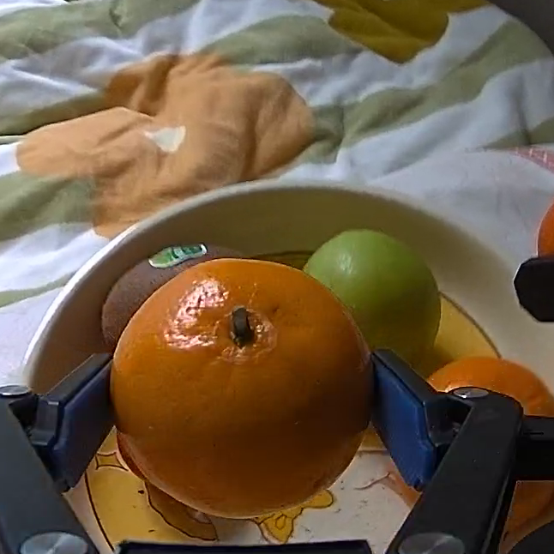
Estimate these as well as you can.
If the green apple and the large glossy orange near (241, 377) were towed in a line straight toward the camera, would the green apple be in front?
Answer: No
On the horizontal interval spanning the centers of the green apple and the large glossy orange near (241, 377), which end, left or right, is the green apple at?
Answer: Right
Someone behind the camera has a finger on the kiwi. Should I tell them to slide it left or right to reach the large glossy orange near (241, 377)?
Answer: Right
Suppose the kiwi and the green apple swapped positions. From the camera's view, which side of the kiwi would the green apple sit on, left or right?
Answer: Left
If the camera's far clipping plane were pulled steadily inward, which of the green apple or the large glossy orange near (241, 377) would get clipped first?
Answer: The green apple
